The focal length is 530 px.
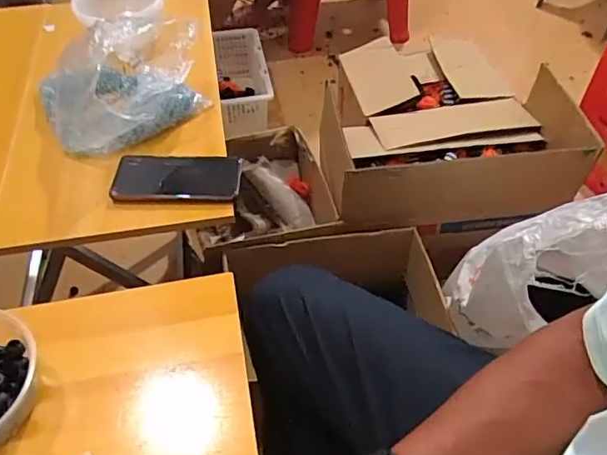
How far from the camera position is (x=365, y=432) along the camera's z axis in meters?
0.571

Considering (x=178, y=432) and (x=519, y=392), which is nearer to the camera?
(x=519, y=392)

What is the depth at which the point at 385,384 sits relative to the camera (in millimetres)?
571

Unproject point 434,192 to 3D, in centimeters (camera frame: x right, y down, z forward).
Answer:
(24.1, -6.5, 97.9)

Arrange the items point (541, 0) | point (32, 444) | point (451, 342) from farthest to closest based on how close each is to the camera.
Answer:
point (541, 0)
point (451, 342)
point (32, 444)

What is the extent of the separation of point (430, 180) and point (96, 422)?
0.674 metres

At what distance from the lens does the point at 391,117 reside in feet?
3.912

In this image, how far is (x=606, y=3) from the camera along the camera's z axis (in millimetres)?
1994

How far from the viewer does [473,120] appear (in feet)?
4.002

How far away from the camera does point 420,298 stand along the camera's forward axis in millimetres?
1047

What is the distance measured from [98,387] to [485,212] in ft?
2.563

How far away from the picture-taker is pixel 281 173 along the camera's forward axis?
3.832 ft

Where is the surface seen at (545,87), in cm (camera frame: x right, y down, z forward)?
(50.7, -29.2, 111.1)

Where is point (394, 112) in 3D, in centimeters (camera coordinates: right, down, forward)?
(20.4, -25.7, 119.3)

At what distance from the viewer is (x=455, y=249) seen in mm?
1075

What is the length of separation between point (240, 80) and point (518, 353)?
1.452 m

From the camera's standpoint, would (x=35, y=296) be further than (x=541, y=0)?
No

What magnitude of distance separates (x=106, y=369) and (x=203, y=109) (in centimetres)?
41.6

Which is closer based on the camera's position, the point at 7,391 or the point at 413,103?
the point at 7,391

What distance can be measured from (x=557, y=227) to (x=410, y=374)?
0.213m

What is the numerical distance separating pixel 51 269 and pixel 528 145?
1.054 metres

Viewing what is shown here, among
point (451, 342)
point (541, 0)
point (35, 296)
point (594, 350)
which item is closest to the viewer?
point (594, 350)

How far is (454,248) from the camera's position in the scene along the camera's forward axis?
1.075m
